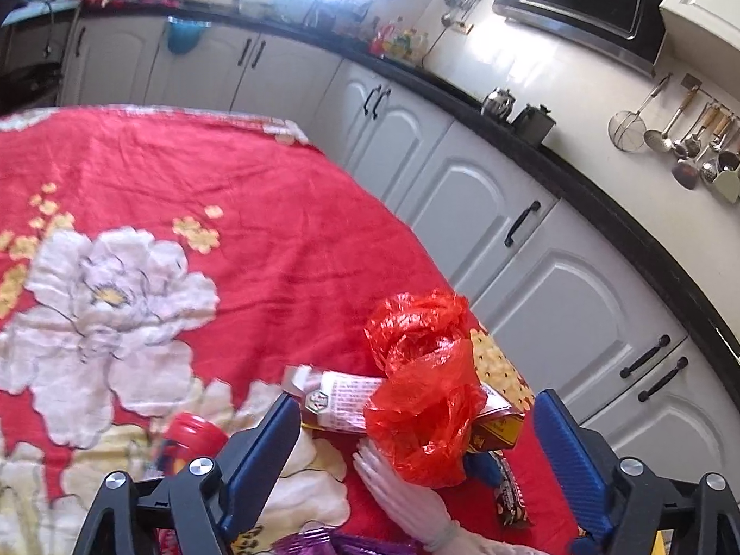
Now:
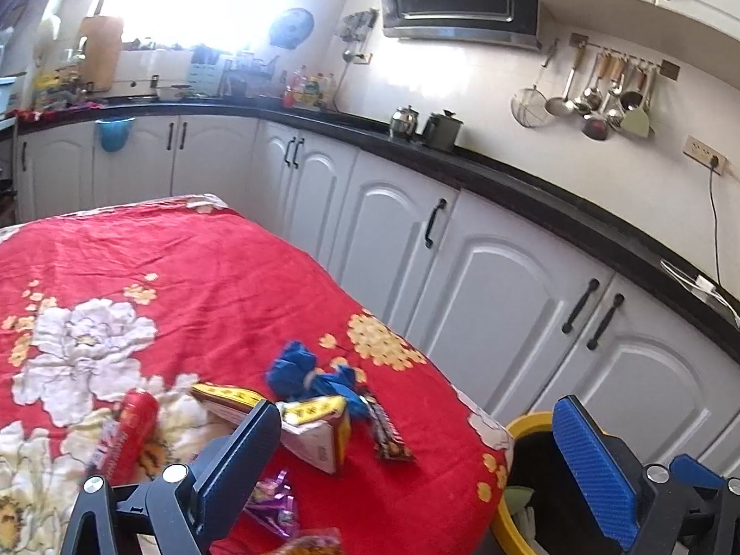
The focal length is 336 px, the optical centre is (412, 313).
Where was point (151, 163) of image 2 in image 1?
[217, 75]
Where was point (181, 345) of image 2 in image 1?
[258, 333]
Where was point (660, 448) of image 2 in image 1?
hidden
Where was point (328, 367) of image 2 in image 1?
hidden
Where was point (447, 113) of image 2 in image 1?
[543, 109]
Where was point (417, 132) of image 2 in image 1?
[508, 119]
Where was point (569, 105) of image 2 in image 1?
[667, 143]
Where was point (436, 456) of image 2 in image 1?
[546, 520]
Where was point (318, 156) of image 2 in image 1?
[403, 113]
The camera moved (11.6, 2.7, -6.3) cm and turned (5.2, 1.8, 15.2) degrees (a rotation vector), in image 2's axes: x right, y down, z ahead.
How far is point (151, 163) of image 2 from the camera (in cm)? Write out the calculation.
In image 1: (217, 75)
Lens distortion: too large to triangulate
Estimated depth ≈ 102.9 cm
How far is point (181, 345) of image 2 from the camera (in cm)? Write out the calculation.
In image 1: (258, 333)
Lens distortion: too large to triangulate
Estimated depth ≈ 25.4 cm
